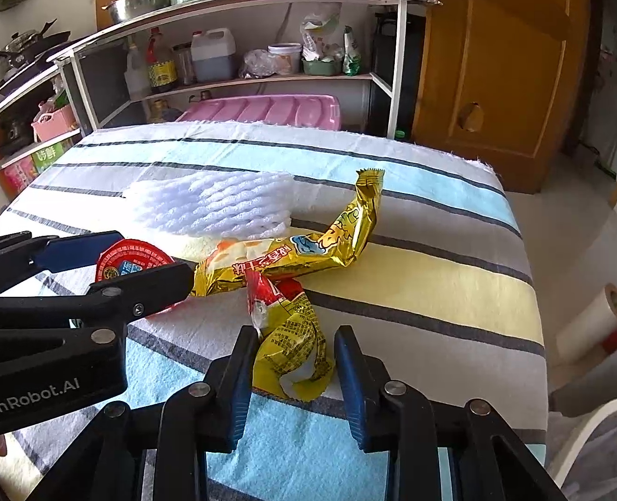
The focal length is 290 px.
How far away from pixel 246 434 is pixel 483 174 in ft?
0.919

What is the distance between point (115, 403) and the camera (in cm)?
6.1

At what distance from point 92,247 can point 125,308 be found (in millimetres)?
75

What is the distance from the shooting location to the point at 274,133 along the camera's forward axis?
0.899 ft

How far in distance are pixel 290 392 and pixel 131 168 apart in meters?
0.268

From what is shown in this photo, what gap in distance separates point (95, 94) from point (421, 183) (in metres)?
1.058

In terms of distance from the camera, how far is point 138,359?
0.386 ft

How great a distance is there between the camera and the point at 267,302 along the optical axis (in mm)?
117

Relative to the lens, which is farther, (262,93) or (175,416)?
(262,93)

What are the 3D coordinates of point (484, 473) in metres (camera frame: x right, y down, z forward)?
(0.041, 0.049, 0.040)

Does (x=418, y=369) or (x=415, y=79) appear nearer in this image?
(x=418, y=369)

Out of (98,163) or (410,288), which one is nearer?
(410,288)

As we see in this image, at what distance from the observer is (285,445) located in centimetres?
9.5

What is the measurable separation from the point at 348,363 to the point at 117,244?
0.370 feet

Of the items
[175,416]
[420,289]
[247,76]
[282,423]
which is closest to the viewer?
[175,416]

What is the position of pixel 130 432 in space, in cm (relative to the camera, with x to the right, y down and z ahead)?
(-4.6, 4.8, 5.3)

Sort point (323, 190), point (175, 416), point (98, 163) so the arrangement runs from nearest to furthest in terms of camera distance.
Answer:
point (175, 416)
point (323, 190)
point (98, 163)

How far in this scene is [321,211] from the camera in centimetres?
19.1

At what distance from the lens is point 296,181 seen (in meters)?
0.216

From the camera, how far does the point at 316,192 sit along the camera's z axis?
205mm

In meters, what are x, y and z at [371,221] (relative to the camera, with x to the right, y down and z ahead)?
(0.033, -0.015, 0.147)

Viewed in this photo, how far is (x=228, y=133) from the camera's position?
0.280 meters

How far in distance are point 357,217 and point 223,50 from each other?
1.032m
